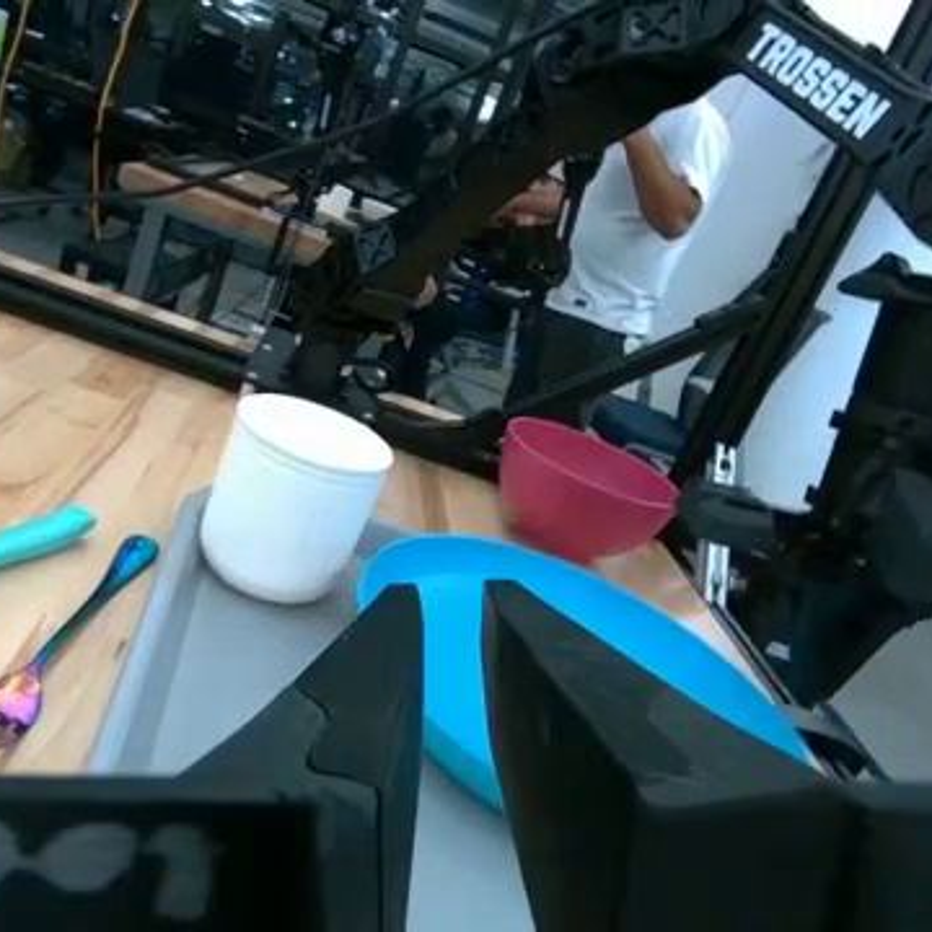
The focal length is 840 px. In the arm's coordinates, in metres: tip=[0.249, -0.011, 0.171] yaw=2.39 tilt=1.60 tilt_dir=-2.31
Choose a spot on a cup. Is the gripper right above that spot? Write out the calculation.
Cup: at (306, 456)
Spot straight below the gripper: below the picture
Gap right in the picture ≈ -0.021 m
Gap up in the picture ≈ 0.298 m
Picture right, in the arm's axes = (cos(yaw), sin(yaw)) = (cos(2.39), sin(2.39)) = (-0.731, 0.683)
Picture up, in the arm's axes = (-sin(yaw), cos(yaw)) = (-0.683, -0.731)
Move = gap right · picture right + gap up · picture up = -0.021 · (-0.731, 0.683) + 0.298 · (-0.683, -0.731) = (-0.188, -0.232) m
Target = tip + move = (0.249, -0.011) + (-0.188, -0.232) = (0.061, -0.243) m
Length of the move = √((-0.188)² + (-0.232)²) = 0.299 m
Lined up (within 0.02 m)? 0.299 ≥ 0.02, so no
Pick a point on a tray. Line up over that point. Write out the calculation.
Tray: at (226, 645)
Spot straight below the gripper: below the picture
Gap right in the picture ≈ -0.027 m
Gap up in the picture ≈ 0.259 m
Picture right, in the arm's axes = (cos(yaw), sin(yaw)) = (cos(2.39), sin(2.39)) = (-0.731, 0.683)
Picture up, in the arm's axes = (-sin(yaw), cos(yaw)) = (-0.683, -0.731)
Move = gap right · picture right + gap up · picture up = -0.027 · (-0.731, 0.683) + 0.259 · (-0.683, -0.731) = (-0.157, -0.208) m
Target = tip + move = (0.249, -0.011) + (-0.157, -0.208) = (0.092, -0.219) m
Length of the move = √((-0.157)² + (-0.208)²) = 0.261 m
Lined up already (within 0.02 m)? 0.261 ≥ 0.02, so no
